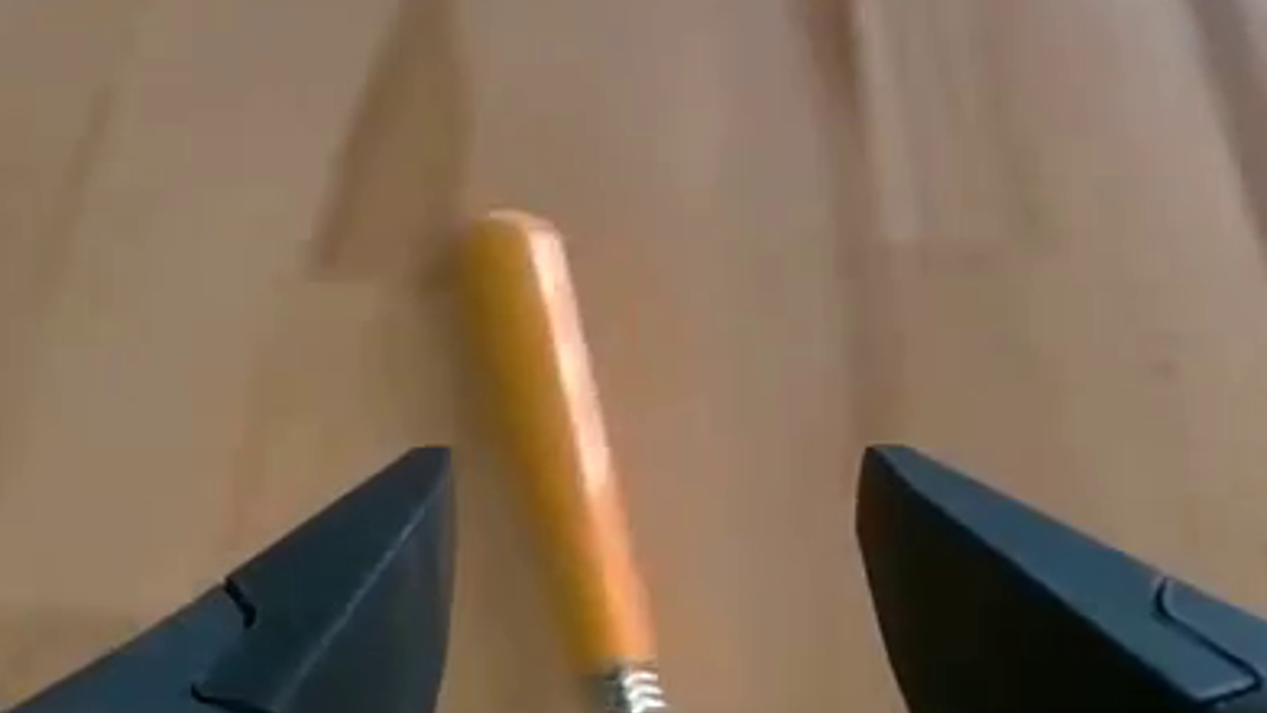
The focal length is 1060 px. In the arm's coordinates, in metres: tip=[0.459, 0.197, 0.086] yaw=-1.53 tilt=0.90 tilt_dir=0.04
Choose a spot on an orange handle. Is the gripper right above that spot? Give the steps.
Orange handle: pixel (513, 260)
Where the gripper would land: (636, 677)
Error right in the image ≈ -0.024 m
Error up in the image ≈ 0.083 m
Image right, in the arm's axes = (cos(yaw), sin(yaw)) = (cos(-1.53), sin(-1.53)) = (0.041, -0.999)
Image up, in the arm's axes = (-sin(yaw), cos(yaw)) = (0.999, 0.041)
Move = error right × image right + error up × image up = -0.024 × (0.041, -0.999) + 0.083 × (0.999, 0.041) = (0.082, 0.027) m
Target = tip + move = (0.459, 0.197) + (0.082, 0.027) = (0.541, 0.224) m
Length of the move = √(0.082² + 0.027²) = 0.086 m
Lined up (within 0.02 m)? 0.086 ≥ 0.02, so no
